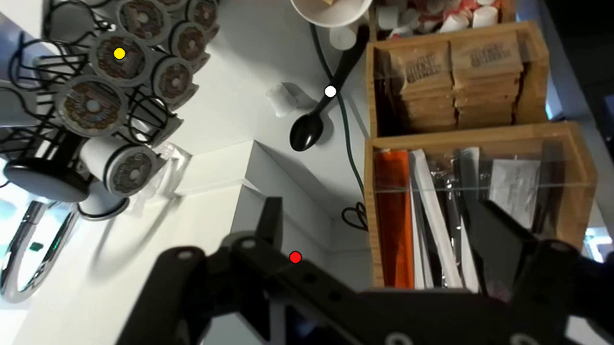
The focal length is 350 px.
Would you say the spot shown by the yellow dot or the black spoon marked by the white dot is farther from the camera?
The black spoon marked by the white dot.
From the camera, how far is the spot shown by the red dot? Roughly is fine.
~91 centimetres.
